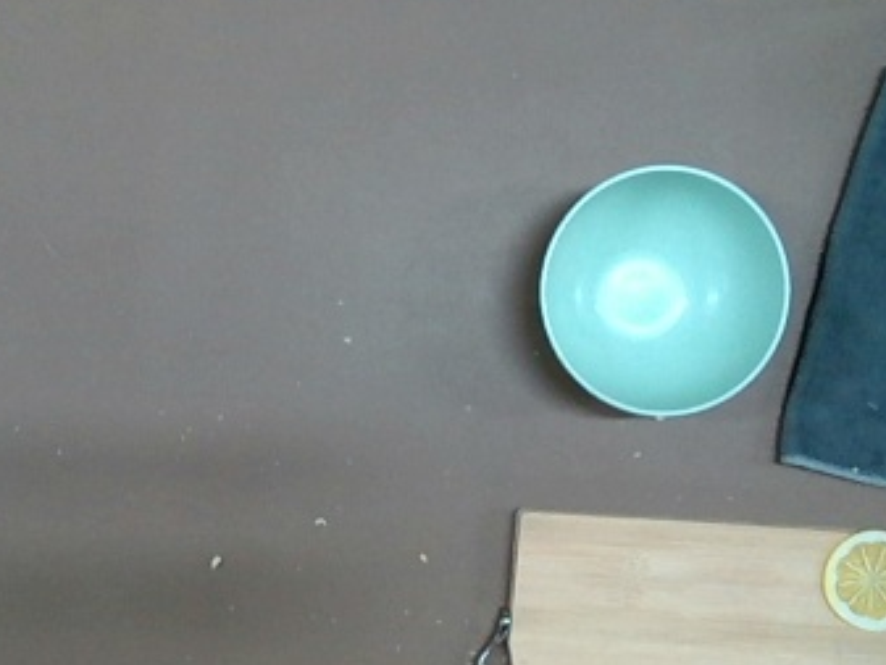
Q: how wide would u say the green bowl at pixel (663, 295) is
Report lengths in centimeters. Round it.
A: Just about 13 cm.
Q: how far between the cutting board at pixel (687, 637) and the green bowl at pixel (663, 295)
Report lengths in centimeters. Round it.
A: Somewhere around 20 cm.
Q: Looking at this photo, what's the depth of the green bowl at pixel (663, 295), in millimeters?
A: 581 mm, roughly.
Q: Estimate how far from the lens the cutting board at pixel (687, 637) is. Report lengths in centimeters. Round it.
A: Approximately 59 cm.
